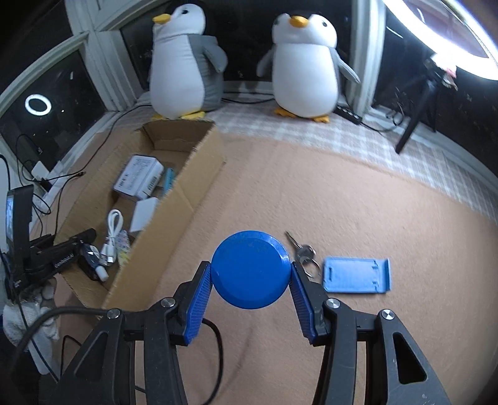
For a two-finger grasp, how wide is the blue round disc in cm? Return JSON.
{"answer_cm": 4.6}

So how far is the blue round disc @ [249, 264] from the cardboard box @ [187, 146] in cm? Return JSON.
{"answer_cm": 24.7}

